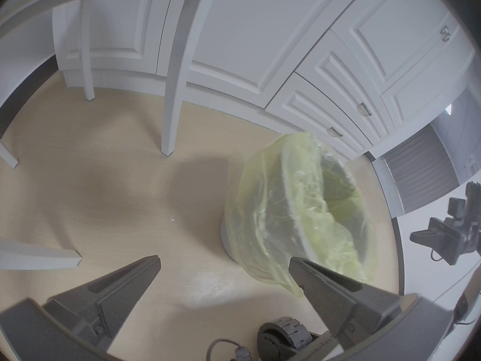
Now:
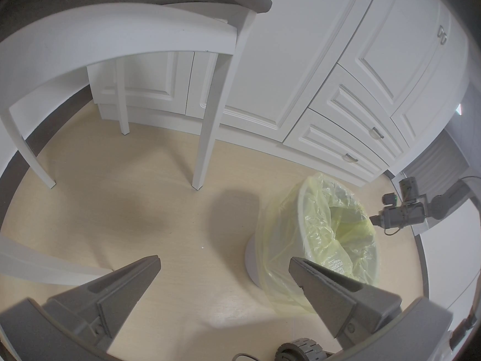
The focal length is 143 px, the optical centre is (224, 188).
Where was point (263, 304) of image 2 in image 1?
[242, 280]
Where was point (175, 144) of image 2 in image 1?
[144, 108]
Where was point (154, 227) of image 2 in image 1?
[118, 199]
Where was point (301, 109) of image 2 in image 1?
[287, 72]
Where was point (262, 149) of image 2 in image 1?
[241, 115]
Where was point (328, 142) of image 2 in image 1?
[313, 112]
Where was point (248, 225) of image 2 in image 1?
[224, 195]
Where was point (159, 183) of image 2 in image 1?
[124, 150]
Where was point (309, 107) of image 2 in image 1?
[296, 72]
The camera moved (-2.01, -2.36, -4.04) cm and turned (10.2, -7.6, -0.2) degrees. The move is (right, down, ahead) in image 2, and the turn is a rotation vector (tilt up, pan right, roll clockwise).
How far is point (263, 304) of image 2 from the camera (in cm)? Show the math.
Match in image 1: (242, 280)
Lens distortion: too large to triangulate
Estimated depth ≈ 29.7 cm
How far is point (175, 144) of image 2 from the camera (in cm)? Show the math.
Match in image 1: (144, 108)
Lens distortion: too large to triangulate
Estimated depth ≈ 50.3 cm
